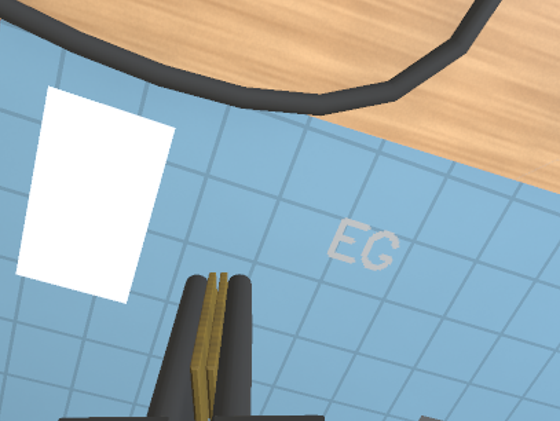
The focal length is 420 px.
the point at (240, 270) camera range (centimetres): 14
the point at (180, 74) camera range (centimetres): 11
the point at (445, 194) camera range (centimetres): 14
